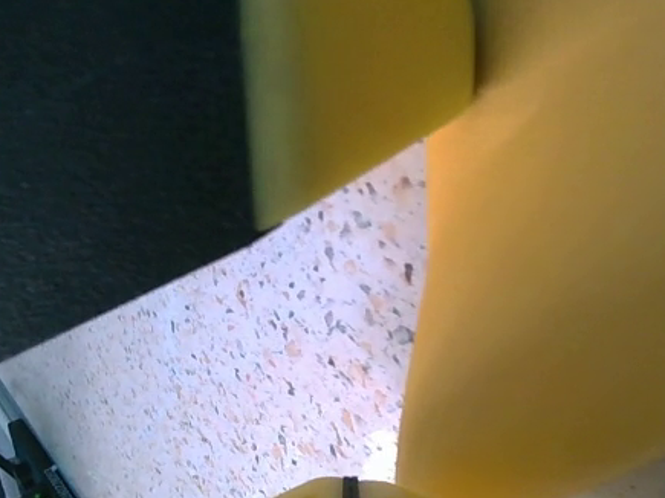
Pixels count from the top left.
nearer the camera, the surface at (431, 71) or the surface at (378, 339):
surface at (431, 71)
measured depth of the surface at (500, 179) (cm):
8
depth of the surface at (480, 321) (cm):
8
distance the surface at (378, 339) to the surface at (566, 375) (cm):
4
